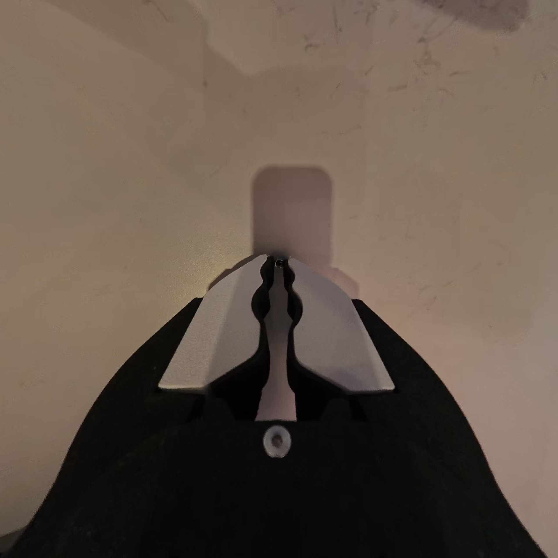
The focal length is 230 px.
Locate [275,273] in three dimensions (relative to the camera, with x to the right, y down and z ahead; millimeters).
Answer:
(-2, -3, 146)

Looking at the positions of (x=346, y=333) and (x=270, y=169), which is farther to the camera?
(x=270, y=169)

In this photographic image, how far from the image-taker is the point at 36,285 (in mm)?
132

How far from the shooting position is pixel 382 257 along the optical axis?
0.151m

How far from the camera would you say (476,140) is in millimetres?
148

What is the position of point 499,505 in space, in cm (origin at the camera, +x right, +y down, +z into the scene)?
(4.1, 4.3, 4.4)

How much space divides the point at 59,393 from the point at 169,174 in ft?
0.479

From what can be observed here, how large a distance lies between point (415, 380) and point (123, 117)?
0.589ft

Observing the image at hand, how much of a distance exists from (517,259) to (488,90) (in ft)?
0.359

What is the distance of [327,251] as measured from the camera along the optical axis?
14.7cm

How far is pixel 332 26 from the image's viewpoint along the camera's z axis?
0.433 ft

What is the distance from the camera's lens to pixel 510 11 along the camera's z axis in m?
0.140

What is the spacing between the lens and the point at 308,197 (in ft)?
0.467

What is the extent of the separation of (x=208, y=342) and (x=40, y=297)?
0.128 m

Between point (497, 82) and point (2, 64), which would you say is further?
point (497, 82)

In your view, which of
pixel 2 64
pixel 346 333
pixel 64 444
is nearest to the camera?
pixel 346 333

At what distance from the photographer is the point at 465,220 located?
0.504 ft
